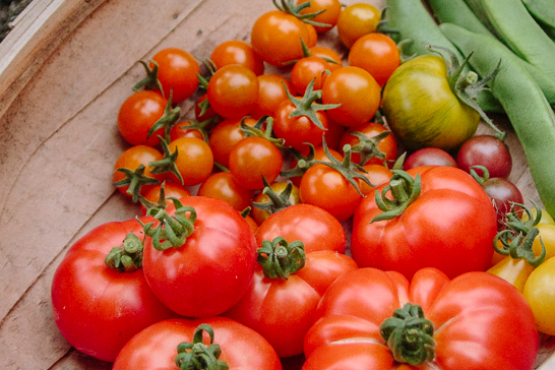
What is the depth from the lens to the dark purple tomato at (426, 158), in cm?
59.2
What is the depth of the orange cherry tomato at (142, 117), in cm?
59.3
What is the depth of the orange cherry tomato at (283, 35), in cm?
62.6
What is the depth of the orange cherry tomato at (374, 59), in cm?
62.1
